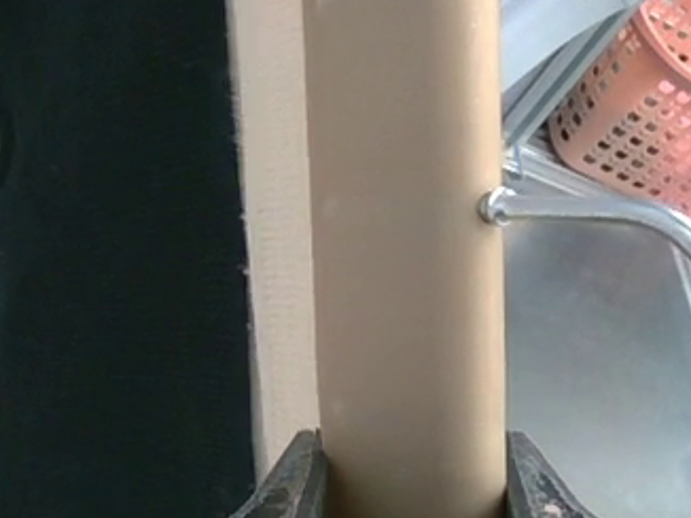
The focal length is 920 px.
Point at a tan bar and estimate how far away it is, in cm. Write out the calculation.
Location: (405, 202)
Endpoints: (315, 329), (503, 324)
Size in pixels = sqrt((503 - 315)**2 + (329 - 324)**2) = 188 px
Physical size ~ 2.4 cm
Depth = focal length * physical size / size in pixels = 920 * 2.4 / 188 = 11.7 cm
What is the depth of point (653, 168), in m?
0.963
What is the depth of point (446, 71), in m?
0.111
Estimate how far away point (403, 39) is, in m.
0.110
